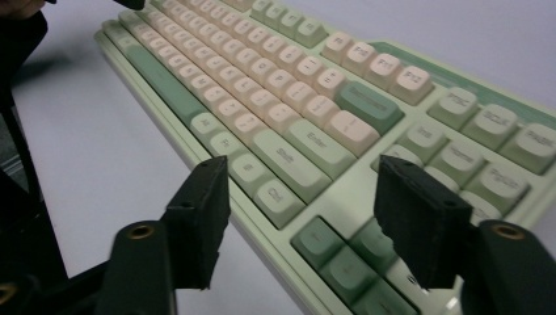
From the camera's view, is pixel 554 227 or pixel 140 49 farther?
pixel 140 49

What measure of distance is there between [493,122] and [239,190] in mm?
130

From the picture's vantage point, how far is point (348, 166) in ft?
0.488

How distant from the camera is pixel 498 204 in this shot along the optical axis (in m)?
0.121

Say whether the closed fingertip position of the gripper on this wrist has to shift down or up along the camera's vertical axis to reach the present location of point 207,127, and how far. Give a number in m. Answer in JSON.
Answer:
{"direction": "up", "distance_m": 0.025}

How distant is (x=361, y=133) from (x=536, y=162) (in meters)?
0.077

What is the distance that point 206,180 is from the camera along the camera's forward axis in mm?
81

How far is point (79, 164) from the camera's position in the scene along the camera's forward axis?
0.215m

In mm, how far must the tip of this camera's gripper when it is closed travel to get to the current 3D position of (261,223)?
42

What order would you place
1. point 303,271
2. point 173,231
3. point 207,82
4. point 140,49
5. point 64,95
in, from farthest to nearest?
point 64,95 → point 140,49 → point 207,82 → point 303,271 → point 173,231

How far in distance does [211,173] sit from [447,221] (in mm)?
63

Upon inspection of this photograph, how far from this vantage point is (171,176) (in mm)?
194

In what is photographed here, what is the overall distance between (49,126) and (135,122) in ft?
0.281

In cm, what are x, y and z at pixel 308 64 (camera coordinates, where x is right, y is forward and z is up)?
(2.0, 18.5, 6.0)

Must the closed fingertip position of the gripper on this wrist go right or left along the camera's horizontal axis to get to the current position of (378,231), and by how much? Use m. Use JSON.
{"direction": "right", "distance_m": 0.035}

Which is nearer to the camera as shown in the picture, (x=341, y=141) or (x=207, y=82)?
(x=341, y=141)

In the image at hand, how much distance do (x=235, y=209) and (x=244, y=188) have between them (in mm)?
12

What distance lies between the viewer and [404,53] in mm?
183

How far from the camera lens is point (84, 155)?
220 millimetres

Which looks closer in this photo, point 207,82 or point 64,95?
point 207,82

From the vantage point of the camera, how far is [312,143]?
0.154 meters

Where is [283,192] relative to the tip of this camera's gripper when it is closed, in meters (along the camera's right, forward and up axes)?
(-0.006, 0.030, -0.011)

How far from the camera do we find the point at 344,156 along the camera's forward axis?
0.481ft

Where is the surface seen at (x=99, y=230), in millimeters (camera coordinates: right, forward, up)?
(-113, 179, -46)

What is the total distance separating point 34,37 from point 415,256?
37.1 cm

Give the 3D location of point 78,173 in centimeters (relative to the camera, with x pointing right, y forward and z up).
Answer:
(-14.8, 21.0, -1.2)

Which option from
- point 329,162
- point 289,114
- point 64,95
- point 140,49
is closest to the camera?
point 329,162
